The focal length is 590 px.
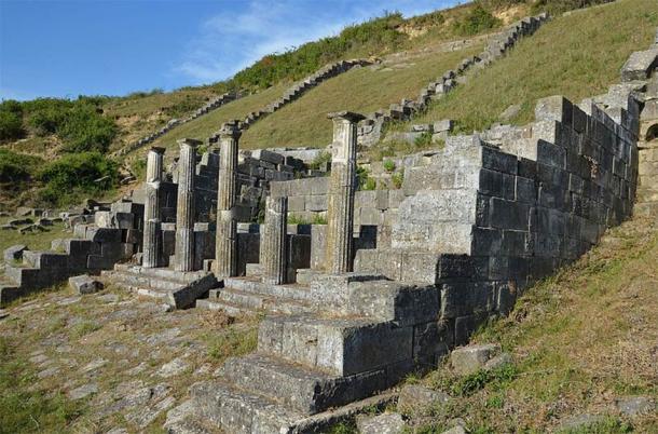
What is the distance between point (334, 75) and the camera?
1672 inches

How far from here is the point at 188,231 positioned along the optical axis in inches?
536

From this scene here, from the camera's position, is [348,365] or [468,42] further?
[468,42]

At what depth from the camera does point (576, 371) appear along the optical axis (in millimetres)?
5539

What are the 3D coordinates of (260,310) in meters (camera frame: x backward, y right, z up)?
(-9.93, -1.16, -1.58)

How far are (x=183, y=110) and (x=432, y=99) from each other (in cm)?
2657

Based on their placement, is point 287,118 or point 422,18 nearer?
point 287,118

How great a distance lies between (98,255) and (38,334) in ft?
15.2

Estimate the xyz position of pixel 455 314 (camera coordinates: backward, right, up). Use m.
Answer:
(-6.64, 1.43, -1.10)

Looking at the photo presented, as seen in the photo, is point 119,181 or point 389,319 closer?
point 389,319

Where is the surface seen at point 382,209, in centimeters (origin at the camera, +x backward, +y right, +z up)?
(-1355, 123, 16)

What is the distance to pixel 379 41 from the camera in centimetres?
4825

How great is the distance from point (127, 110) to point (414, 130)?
35.1 meters

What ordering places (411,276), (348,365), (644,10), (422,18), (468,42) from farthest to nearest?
(422,18) > (468,42) > (644,10) > (411,276) > (348,365)

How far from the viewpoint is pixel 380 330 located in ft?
19.0

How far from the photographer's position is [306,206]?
16422 mm

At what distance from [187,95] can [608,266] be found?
46.9 meters

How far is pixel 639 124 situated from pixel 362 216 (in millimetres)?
6086

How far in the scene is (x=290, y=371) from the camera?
5.52 metres

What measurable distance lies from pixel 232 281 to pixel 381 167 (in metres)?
6.64

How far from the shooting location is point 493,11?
1740 inches

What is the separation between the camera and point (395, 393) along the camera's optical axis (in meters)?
5.72

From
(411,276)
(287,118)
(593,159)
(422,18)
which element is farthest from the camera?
(422,18)
